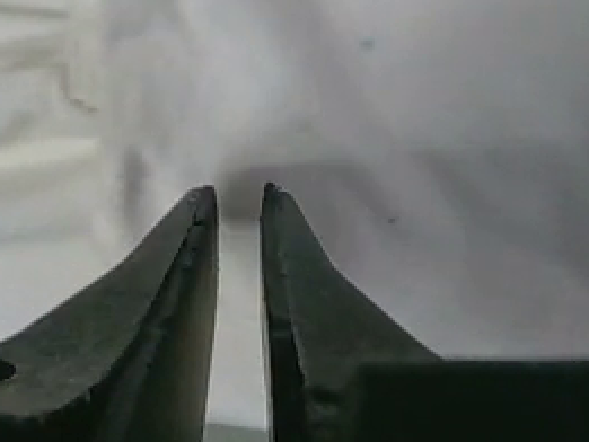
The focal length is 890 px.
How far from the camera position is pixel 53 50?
0.17 meters

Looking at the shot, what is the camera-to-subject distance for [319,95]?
6.12 inches

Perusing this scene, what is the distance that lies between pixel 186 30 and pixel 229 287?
5.3 cm

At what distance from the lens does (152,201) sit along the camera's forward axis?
0.544 ft

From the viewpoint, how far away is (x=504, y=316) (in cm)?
17.5

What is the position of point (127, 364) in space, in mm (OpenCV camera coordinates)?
(-15, 13, 81)

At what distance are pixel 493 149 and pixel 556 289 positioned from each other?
0.03 metres

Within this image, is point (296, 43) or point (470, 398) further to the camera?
point (296, 43)

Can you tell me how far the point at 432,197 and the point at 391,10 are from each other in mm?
37

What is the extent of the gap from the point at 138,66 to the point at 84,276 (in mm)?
59

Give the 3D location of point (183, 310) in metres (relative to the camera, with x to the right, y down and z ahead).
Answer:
(-0.013, 0.010, 0.108)

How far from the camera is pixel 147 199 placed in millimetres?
166

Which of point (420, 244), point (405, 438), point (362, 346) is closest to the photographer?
point (405, 438)

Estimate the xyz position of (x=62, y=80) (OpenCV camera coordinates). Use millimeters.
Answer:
(-45, -27, 167)

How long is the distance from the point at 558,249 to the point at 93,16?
9.5 cm

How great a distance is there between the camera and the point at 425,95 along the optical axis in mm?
157

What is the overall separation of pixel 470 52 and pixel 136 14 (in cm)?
5.8

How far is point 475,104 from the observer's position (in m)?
0.15

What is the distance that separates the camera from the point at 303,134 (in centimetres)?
15.9

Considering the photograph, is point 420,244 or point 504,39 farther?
point 420,244

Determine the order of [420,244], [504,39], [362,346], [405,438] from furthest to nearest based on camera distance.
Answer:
[420,244] > [504,39] > [362,346] > [405,438]

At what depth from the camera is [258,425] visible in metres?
0.20
